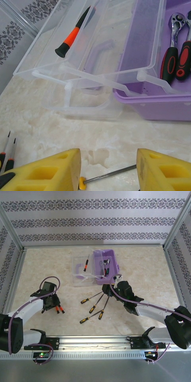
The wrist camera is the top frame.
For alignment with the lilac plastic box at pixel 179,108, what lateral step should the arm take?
The sideways correction needed to align the end effector with the lilac plastic box at pixel 179,108 is 74 millimetres to the right.
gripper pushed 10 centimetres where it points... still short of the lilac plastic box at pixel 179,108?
nope
